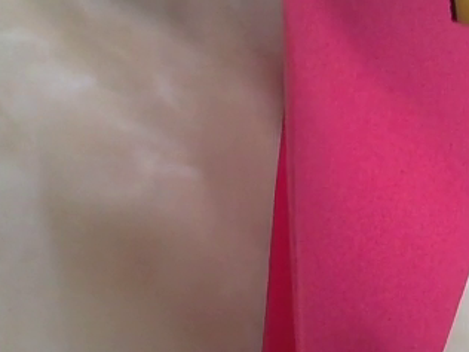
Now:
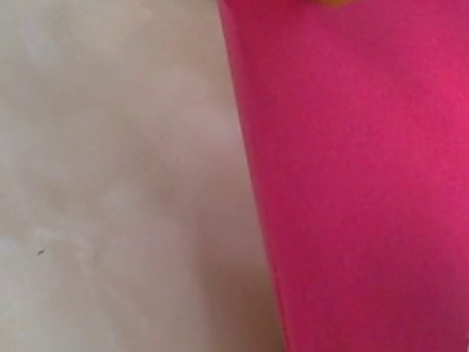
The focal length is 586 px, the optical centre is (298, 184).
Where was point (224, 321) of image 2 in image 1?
[75, 253]
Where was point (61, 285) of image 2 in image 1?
out of view
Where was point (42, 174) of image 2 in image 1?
out of view
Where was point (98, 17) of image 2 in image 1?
out of view
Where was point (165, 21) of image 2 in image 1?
out of view
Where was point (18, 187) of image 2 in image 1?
out of view
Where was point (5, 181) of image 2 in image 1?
out of view
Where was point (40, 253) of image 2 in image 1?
out of view
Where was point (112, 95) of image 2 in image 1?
out of view
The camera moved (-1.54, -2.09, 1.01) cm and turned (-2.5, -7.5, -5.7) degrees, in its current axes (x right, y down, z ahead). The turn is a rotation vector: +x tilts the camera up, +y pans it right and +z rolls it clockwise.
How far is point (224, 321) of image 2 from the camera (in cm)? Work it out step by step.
Same point in image 1: (75, 253)
Lens distortion: small
Without the rotation = (75, 253) rotated by (2.5, 7.5, 5.7) degrees = (155, 207)
Parallax in y = 207 - 321 = -114 px
Pixels from centre = 207 - 184 = 23 px
Depth = (focal length * move down - pixels from centre * move ahead) / parallax = (586 * (-2.09) - 23 * 1.01) / (-114) = (-1224.74 - 23.23) / (-114) = -1247.97 / (-114) = 10.9 cm
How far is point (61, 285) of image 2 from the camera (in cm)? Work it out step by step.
Same point in image 1: out of view, so can't triangulate
Depth: about 10.1 cm
